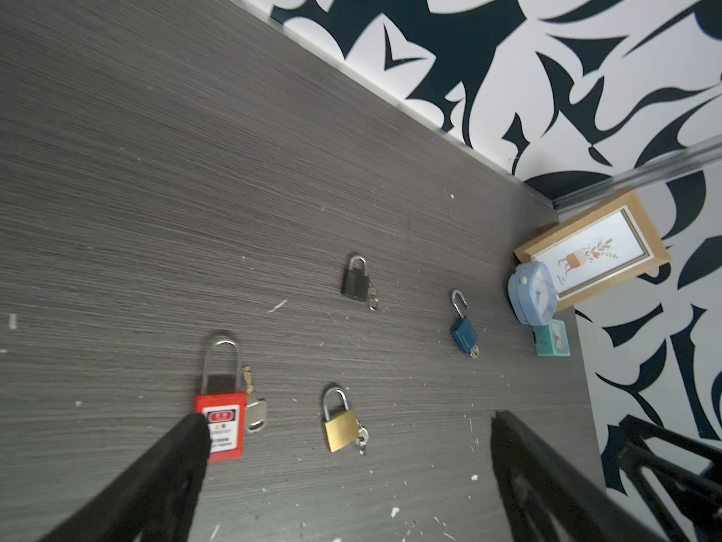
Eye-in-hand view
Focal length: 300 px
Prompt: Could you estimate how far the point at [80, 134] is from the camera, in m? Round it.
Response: 0.24 m

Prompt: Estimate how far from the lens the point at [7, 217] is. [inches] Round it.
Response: 8 in

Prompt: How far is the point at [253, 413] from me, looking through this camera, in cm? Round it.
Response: 27 cm

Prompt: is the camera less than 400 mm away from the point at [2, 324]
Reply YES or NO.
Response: YES

